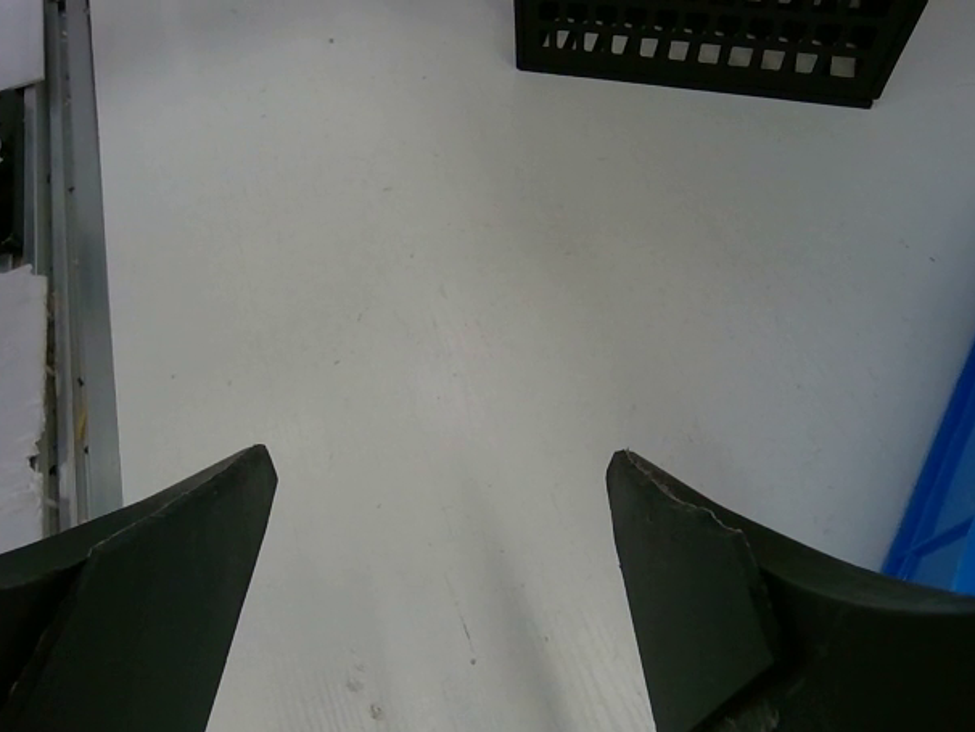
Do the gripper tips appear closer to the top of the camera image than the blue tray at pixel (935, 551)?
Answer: Yes.
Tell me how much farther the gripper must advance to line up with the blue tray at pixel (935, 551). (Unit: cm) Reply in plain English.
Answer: Moving straight along its axis, the tool tip reaches the level of the blue tray at pixel (935, 551) after 3.0 cm.
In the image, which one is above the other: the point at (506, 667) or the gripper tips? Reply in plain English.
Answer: The gripper tips appear above the point at (506, 667) in the image.
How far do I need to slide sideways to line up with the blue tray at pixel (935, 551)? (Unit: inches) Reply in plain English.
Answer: Centering the tool tip on the blue tray at pixel (935, 551) calls for a sideways translation of 7.7 in right.
